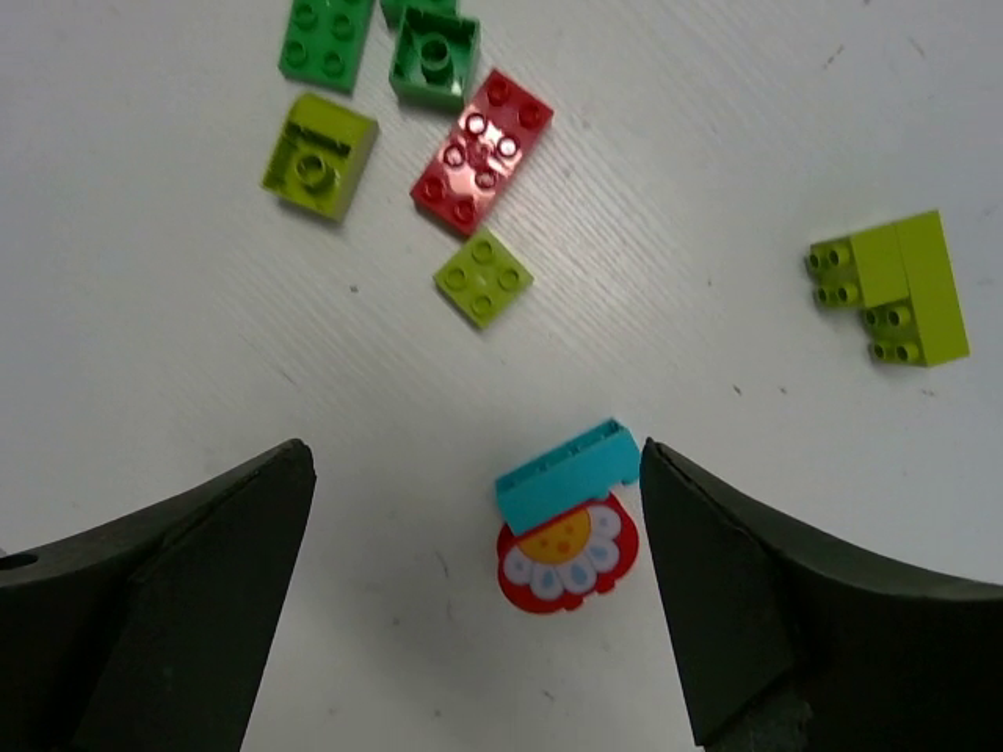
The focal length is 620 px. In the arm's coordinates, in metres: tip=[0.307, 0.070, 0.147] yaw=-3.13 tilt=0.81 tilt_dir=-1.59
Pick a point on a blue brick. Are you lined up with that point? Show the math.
Blue brick: at (580, 470)
Going straight down, the gripper lands at: (477, 398)
Gap right in the image ≈ 0.044 m
Gap up in the image ≈ -0.027 m
Image right, in the arm's axes = (cos(yaw), sin(yaw)) = (cos(-3.13), sin(-3.13)) = (-1.000, -0.012)
Image up, in the arm's axes = (-sin(yaw), cos(yaw)) = (0.012, -1.000)
Move = gap right × image right + gap up × image up = 0.044 × (-1.000, -0.012) + (-0.027) × (0.012, -1.000) = (-0.044, 0.026) m
New position = tip + move = (0.307, 0.070) + (-0.044, 0.026) = (0.263, 0.096) m
Length of the move = √((-0.044)² + 0.026²) = 0.051 m
Lined up (within 0.02 m)? 0.051 ≥ 0.02, so no
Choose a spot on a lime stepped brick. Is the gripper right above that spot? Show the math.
Lime stepped brick: at (325, 141)
Going straight down, the gripper lands at: (477, 398)
Gap right in the image ≈ -0.065 m
Gap up in the image ≈ 0.110 m
Image right, in the arm's axes = (cos(yaw), sin(yaw)) = (cos(-3.13), sin(-3.13)) = (-1.000, -0.012)
Image up, in the arm's axes = (-sin(yaw), cos(yaw)) = (0.012, -1.000)
Move = gap right × image right + gap up × image up = -0.065 × (-1.000, -0.012) + 0.110 × (0.012, -1.000) = (0.066, -0.109) m
New position = tip + move = (0.307, 0.070) + (0.066, -0.109) = (0.373, -0.039) m
Length of the move = √(0.066² + (-0.109)²) = 0.127 m
Lined up (within 0.02 m)? 0.127 ≥ 0.02, so no
